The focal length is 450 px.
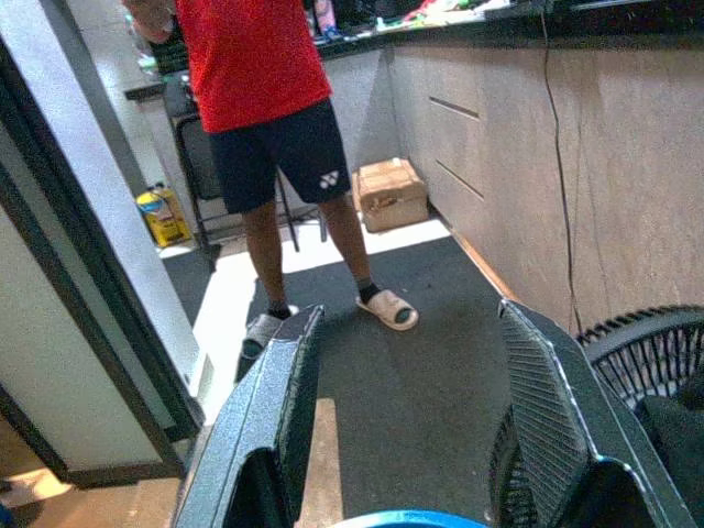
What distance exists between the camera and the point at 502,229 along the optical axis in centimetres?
127.0

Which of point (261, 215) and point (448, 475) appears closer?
point (448, 475)

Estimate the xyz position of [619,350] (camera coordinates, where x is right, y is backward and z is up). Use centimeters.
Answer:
(21.1, -35.4, -6.9)

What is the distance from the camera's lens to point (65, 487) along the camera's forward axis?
1.09m

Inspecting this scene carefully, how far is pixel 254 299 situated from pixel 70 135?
880mm

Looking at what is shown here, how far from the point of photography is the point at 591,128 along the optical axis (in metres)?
0.76

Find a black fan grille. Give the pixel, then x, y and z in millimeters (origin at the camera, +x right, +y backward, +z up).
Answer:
(644, 352), at (237, -365, -73)

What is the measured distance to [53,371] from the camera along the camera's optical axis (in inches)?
35.88

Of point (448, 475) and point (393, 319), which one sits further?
point (393, 319)

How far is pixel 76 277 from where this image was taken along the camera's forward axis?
2.930 ft

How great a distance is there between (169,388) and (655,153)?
107.2cm

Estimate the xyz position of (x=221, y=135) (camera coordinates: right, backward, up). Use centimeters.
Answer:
(-33.0, -111.8, 31.7)

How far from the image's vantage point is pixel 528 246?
44.54 inches

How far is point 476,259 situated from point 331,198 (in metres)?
0.61

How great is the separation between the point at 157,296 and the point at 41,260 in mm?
328

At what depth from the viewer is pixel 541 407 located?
0.265 ft

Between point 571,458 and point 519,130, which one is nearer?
point 571,458

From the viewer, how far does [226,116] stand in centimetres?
108.6
